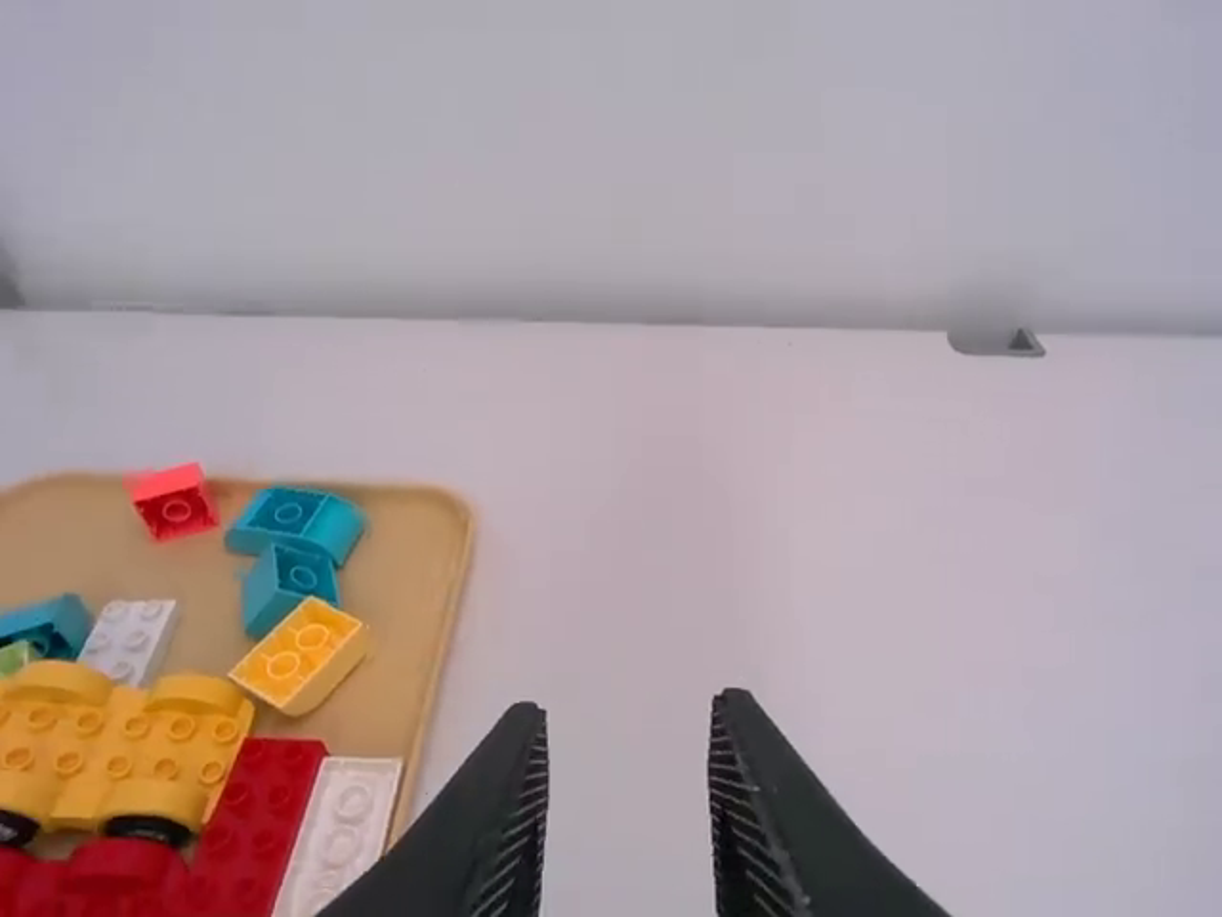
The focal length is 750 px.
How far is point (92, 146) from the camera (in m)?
0.505
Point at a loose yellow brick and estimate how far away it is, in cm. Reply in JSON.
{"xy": [302, 656], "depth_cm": 31.7}
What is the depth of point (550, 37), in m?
0.454
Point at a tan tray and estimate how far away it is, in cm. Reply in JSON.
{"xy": [453, 553], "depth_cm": 38.7}
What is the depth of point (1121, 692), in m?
0.334
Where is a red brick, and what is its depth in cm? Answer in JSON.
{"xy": [262, 822], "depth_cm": 26.8}
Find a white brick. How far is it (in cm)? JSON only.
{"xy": [342, 841], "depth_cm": 27.0}
